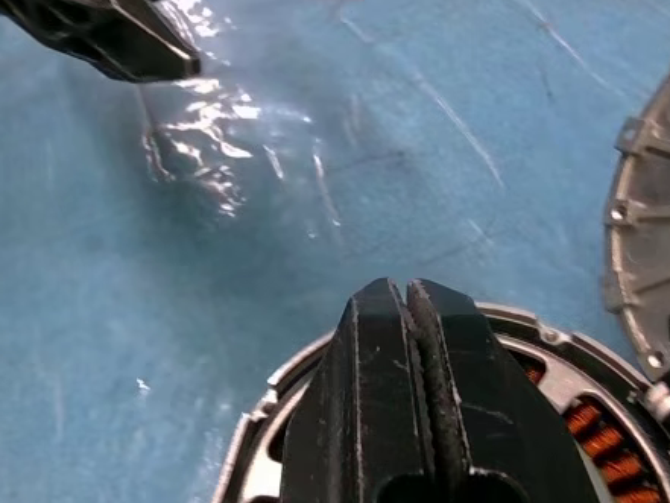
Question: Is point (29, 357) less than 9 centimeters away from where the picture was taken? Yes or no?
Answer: No.

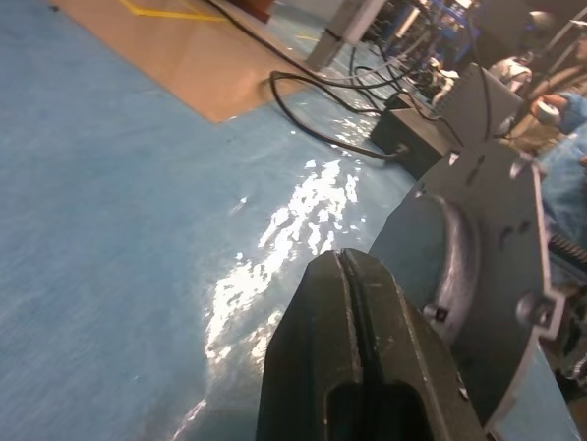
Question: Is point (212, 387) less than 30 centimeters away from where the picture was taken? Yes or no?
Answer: Yes.

